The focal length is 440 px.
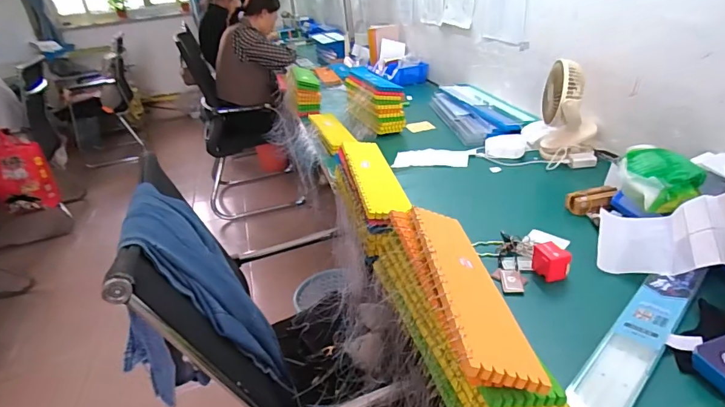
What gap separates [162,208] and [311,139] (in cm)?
81.7

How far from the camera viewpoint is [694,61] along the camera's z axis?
811mm

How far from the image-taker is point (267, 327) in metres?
0.726

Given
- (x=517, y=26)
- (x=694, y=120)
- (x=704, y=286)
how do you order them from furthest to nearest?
(x=517, y=26) > (x=694, y=120) > (x=704, y=286)

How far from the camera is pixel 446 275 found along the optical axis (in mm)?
509

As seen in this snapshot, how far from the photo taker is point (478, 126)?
4.289 ft

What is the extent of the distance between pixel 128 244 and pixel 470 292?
0.420m

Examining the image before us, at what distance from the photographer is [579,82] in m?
0.980

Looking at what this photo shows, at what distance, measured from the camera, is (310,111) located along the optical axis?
1.739 metres

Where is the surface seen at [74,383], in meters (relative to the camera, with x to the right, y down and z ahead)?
(-1.090, 0.681, 1.714)

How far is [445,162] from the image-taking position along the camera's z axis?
113.7 centimetres

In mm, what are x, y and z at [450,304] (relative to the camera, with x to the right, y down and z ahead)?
(91, 104, 454)

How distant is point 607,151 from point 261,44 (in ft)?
7.215

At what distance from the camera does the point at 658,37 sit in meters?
0.863

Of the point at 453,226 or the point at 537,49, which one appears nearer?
the point at 453,226

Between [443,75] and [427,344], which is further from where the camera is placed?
[443,75]

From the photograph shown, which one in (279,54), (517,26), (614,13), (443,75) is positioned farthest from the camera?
(279,54)

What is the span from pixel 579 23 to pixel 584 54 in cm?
8.1

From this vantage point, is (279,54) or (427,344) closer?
(427,344)

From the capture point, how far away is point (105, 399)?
1.553m

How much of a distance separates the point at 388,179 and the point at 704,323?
1.732 ft

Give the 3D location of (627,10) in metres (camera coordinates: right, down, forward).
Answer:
(0.569, -0.415, 0.929)

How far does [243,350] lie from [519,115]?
102.7 cm
